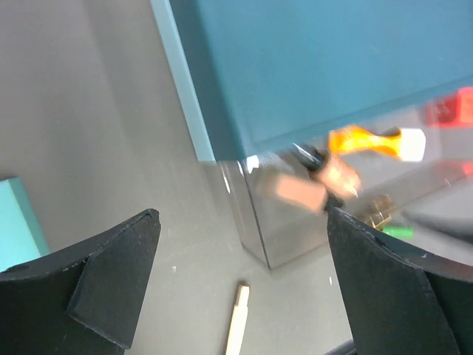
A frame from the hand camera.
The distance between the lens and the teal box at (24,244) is 30 cm.
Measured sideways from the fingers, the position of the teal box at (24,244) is 23 cm left.
